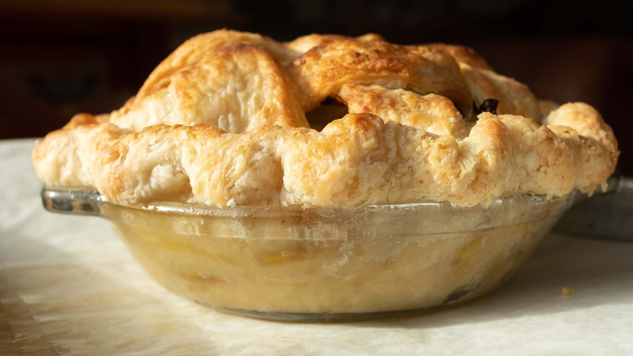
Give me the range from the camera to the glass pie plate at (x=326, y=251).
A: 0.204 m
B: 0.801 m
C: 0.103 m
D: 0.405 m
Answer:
D
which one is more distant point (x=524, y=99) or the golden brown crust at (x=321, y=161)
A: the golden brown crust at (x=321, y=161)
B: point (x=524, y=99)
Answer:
B
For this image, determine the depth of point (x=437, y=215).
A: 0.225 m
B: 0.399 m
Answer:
B
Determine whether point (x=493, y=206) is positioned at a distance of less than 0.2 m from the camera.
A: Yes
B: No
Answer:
B
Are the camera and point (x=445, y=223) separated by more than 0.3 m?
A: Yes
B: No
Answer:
A
